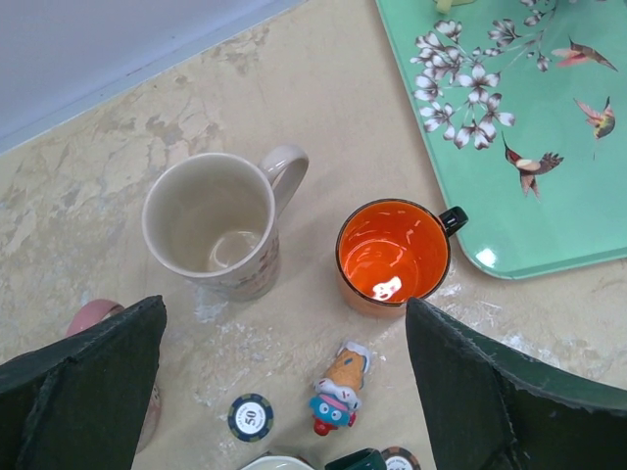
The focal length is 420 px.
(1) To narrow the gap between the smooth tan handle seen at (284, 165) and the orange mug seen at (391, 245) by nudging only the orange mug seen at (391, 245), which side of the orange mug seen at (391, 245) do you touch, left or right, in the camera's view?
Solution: right
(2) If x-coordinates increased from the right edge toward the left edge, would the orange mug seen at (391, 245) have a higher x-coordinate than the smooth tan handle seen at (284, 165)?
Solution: no
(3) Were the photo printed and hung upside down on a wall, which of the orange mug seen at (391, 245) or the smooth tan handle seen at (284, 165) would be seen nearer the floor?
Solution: the smooth tan handle
